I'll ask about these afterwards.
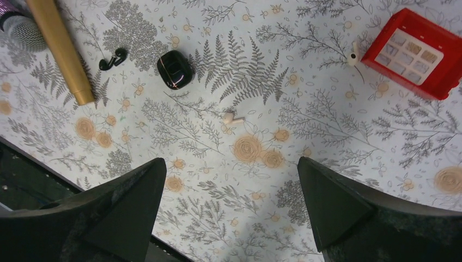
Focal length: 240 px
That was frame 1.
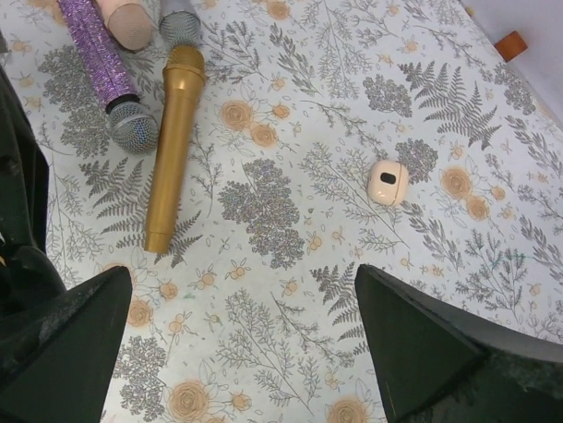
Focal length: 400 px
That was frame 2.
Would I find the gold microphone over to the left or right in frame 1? left
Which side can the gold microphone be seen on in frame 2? left
